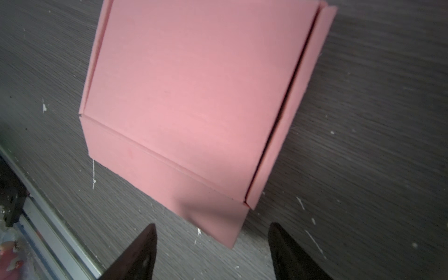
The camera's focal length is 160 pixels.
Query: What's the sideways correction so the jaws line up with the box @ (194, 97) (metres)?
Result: 0.011 m to the left
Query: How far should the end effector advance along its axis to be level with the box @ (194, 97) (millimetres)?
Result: 33 mm
